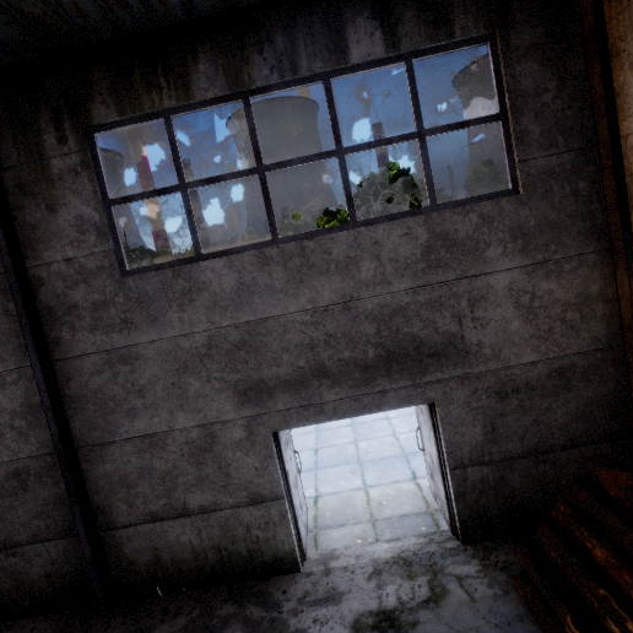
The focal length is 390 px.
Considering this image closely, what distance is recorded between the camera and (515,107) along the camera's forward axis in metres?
5.09

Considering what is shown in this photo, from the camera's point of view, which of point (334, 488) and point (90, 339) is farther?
point (334, 488)

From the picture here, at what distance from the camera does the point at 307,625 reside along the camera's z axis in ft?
16.9

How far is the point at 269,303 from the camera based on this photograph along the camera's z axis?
5.45 m

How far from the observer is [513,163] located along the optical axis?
525 centimetres

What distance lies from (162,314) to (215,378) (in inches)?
46.1

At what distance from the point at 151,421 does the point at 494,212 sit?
5615 millimetres

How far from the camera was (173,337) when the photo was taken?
5519mm

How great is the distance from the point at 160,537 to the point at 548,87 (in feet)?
27.2

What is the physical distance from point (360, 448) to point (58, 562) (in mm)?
6147

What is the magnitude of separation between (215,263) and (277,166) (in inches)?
62.1

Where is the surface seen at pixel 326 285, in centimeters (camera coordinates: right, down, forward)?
(13, -44, 542)

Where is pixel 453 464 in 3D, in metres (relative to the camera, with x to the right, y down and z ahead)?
(1.94, 2.10, 5.78)

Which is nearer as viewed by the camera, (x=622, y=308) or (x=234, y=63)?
(x=234, y=63)

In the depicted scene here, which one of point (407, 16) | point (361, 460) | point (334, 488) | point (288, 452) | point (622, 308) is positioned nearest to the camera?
point (407, 16)

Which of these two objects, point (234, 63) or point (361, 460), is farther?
point (361, 460)

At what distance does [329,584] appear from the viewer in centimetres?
571

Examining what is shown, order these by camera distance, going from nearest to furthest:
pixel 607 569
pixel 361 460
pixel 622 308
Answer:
1. pixel 607 569
2. pixel 622 308
3. pixel 361 460

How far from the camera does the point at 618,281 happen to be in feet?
17.6

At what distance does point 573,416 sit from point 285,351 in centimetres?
414

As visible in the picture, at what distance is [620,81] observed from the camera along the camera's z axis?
15.7ft

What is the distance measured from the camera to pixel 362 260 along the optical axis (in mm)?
5366

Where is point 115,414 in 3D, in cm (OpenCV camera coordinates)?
(-293, 141, 568)
